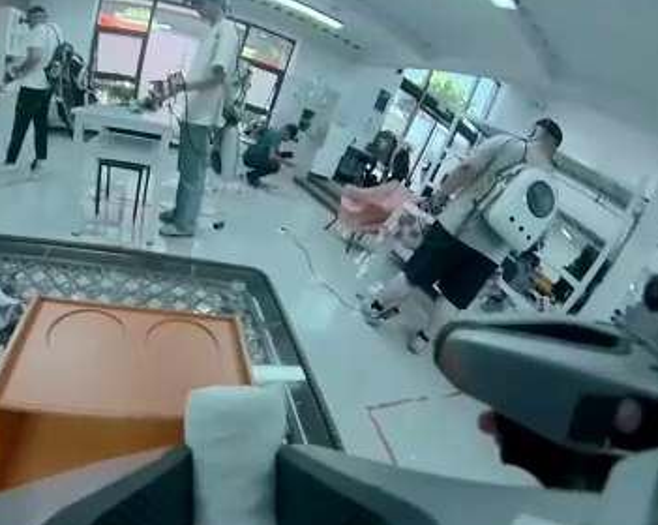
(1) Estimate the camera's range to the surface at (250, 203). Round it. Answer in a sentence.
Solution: The z-distance from the camera to the surface at (250, 203) is 3.17m.
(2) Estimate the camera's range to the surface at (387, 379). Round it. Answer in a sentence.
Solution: The z-distance from the camera to the surface at (387, 379) is 1.64m.
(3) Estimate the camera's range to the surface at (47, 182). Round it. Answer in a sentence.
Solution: The z-distance from the camera to the surface at (47, 182) is 1.68m.
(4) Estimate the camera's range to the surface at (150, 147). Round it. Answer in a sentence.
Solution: The z-distance from the camera to the surface at (150, 147) is 1.57m.
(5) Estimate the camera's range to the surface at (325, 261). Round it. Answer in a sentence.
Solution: The z-distance from the camera to the surface at (325, 261) is 2.66m.
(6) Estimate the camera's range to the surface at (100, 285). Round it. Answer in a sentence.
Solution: The z-distance from the camera to the surface at (100, 285) is 0.35m.
